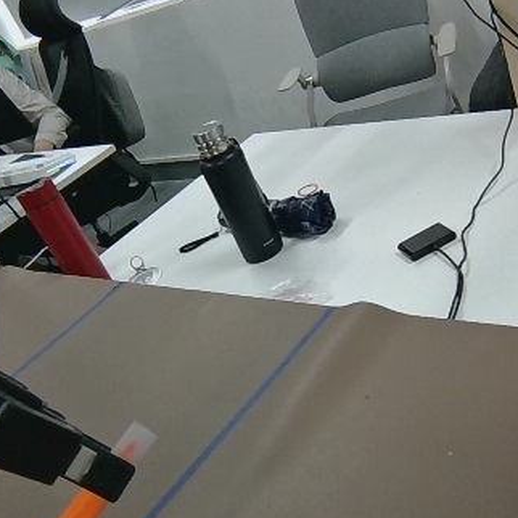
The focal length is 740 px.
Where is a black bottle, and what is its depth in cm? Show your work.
Position in the image: (240, 198)
Opposite edges: (204, 126), (270, 257)
Span in the image = √((270 - 204)² + (257 - 126)²) = 147 px
True span ≈ 23.1 cm
Distance from the camera = focal length · true span / span in the image = 740 · 23.1 / 147 = 116.3 cm
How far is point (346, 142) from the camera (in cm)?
149.9
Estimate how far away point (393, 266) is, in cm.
104.9
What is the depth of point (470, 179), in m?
1.174
